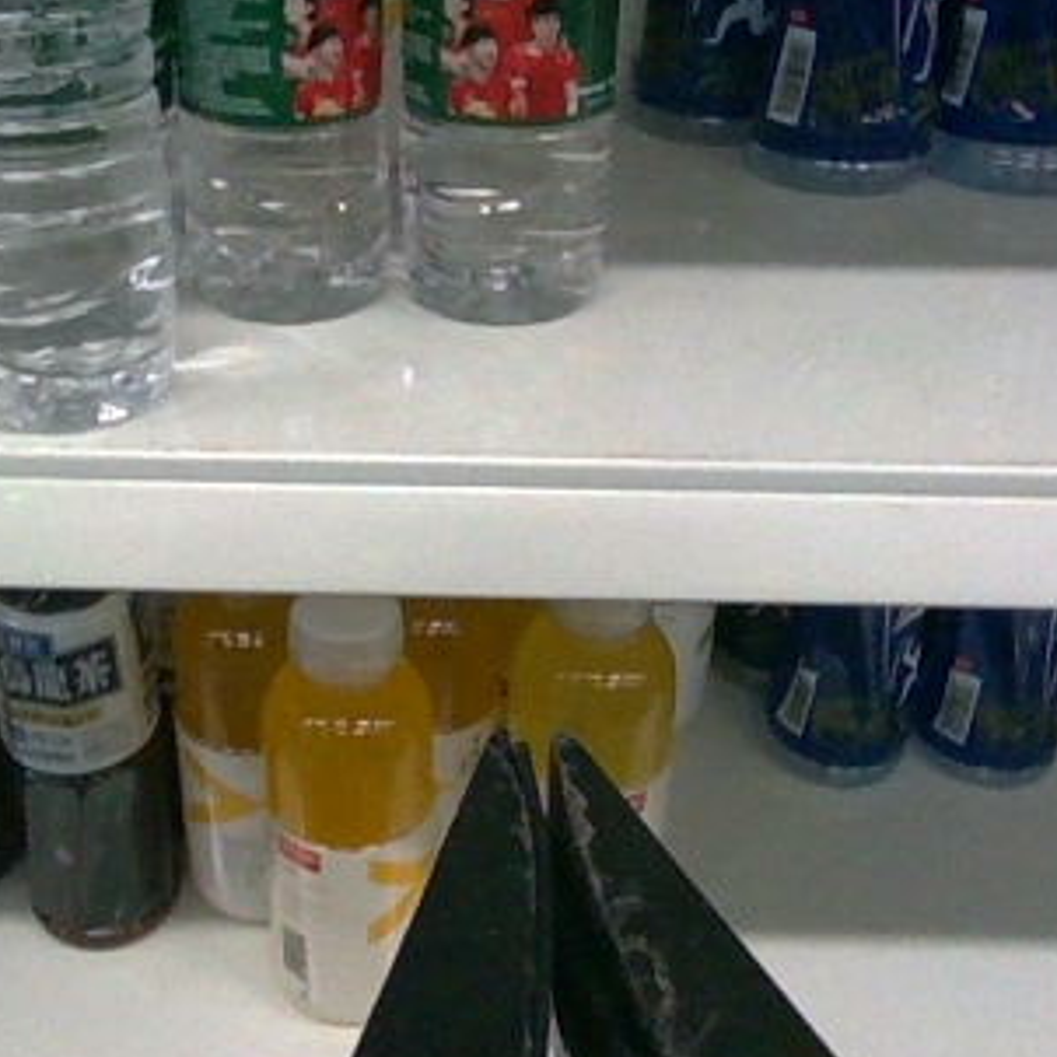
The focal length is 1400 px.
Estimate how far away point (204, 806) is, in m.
0.56
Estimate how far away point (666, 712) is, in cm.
52.5
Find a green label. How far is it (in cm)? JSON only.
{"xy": [512, 1], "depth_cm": 37.4}
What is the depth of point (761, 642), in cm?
72.0
